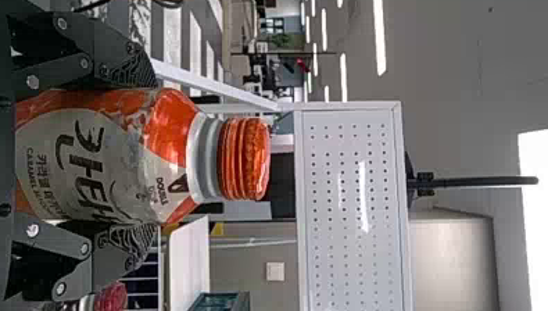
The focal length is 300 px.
Depth check: which is nearer the camera, pixel (447,39) or pixel (466,246)?
pixel (466,246)
What is the distance between the camera and pixel (146,35)? Roughly is fine.
2.7 meters
From where this photo was taken, how far away is pixel (229,274)? Roughly is fine.
2.1 meters
